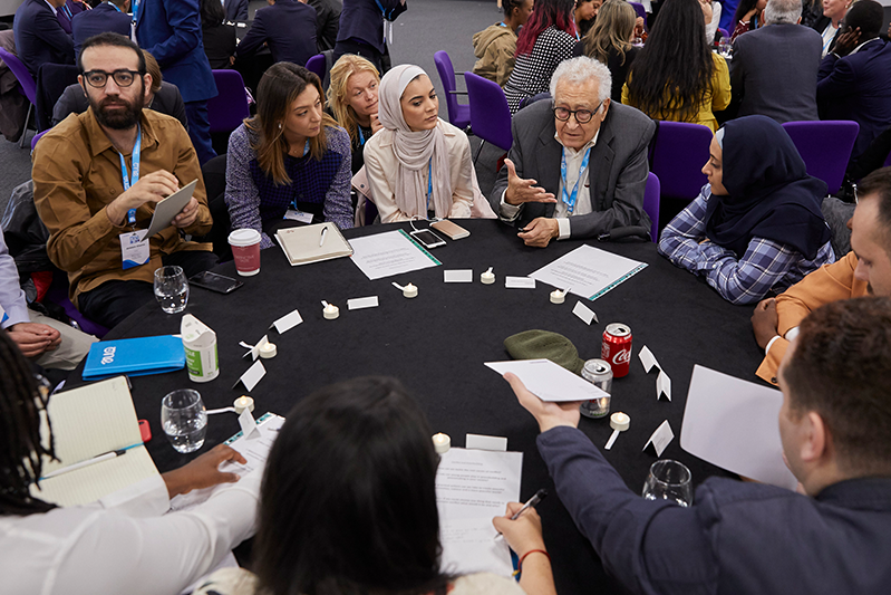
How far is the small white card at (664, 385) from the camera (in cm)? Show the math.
Edge pixels: (659, 370), (659, 399)
Actual size parallel to the image plane ≈ 7.5 cm
Size in the image = 399 − 370 = 29 px
Focal length ≈ 610 px
Distance from the camera = focal length × actual size / size in the image = 610 × 7.5 / 29 = 157.8 cm
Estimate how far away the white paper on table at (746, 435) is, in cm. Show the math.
Edge pixels: (680, 443), (797, 480)
Actual size parallel to the image plane ≈ 26.2 cm
Size in the image = √((797 − 680)² + (480 − 443)²) = 123 px
Distance from the camera = focal length × actual size / size in the image = 610 × 26.2 / 123 = 129.9 cm
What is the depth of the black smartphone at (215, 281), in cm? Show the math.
Edge pixels: (192, 276), (236, 289)
Actual size parallel to the image plane ≈ 15.7 cm
Size in the image = √((236 − 192)² + (289 − 276)²) = 46 px
Distance from the camera = focal length × actual size / size in the image = 610 × 15.7 / 46 = 208.2 cm
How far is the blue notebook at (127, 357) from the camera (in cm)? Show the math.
Edge pixels: (86, 361), (184, 352)
Actual size parallel to the image plane ≈ 26.9 cm
Size in the image = √((184 − 86)² + (361 − 352)²) = 98 px
Distance from the camera = focal length × actual size / size in the image = 610 × 26.9 / 98 = 167.4 cm
